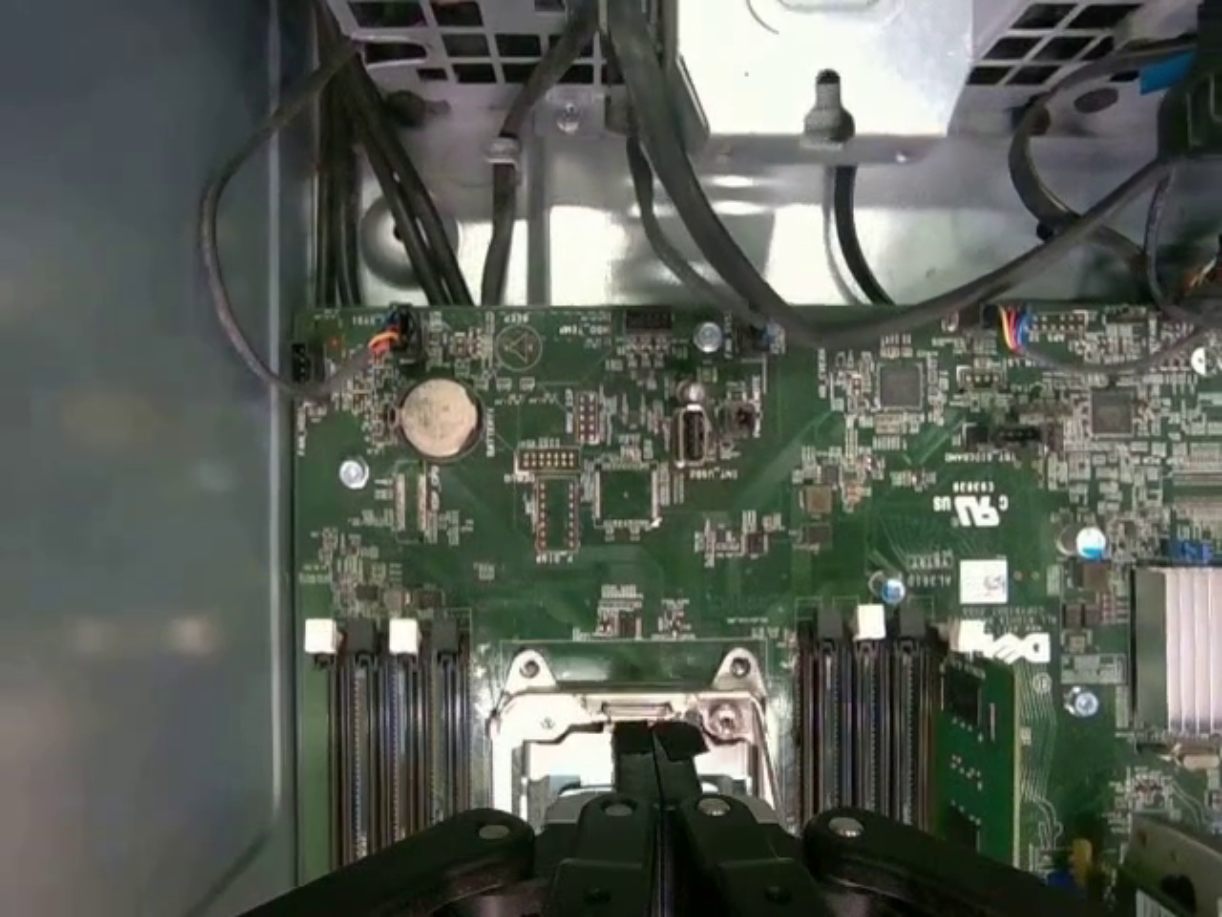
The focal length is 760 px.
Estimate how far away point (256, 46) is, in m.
0.185
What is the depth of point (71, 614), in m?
0.120
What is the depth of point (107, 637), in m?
0.129
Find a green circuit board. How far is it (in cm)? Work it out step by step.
Pixel: (621, 491)
Edges: (296, 591), (1131, 600)
Apparent span = √((1131 - 296)² + (600 - 591)²) = 835 px
Actual span ≈ 22.5 cm
Distance = focal length × actual span / apparent span = 760 × 22.5 / 835 = 20.5 cm
